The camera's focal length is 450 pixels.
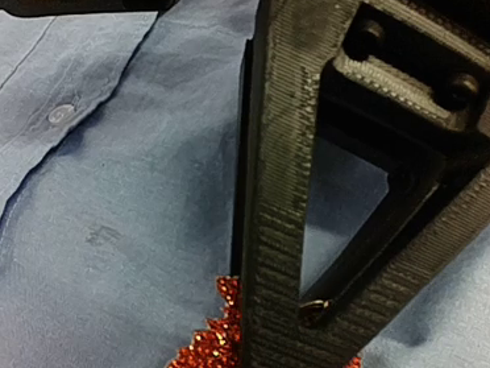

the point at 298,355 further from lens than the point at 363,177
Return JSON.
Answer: {"value": false}
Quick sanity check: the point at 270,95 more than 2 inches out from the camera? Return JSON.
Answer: {"value": true}
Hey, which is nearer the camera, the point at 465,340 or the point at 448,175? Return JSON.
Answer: {"value": "point at 448,175"}
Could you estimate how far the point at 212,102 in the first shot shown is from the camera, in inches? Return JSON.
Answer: {"value_in": 6.2}
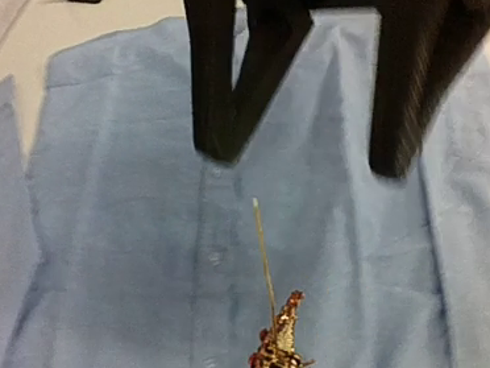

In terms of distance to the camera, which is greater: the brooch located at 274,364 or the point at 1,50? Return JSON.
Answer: {"value": "point at 1,50"}
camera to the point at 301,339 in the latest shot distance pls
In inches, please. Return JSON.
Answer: {"value_in": 11.9}
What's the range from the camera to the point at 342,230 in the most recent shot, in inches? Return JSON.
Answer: {"value_in": 13.3}
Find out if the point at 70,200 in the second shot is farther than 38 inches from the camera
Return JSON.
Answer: {"value": false}
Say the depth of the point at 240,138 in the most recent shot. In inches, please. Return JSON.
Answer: {"value_in": 5.5}
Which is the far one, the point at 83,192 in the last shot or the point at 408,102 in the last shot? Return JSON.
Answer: {"value": "point at 83,192 in the last shot"}
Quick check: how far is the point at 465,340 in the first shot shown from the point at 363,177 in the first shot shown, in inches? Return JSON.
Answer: {"value_in": 2.2}
